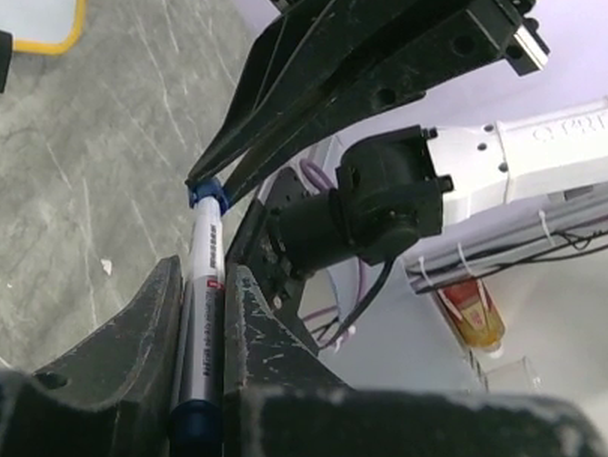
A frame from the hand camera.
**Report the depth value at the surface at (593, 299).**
Maybe 0.972 m.

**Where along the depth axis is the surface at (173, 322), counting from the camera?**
Roughly 0.102 m from the viewpoint.

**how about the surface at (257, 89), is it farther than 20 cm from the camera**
Yep

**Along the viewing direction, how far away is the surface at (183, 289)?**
Approximately 0.122 m.

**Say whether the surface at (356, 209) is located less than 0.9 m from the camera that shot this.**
Yep

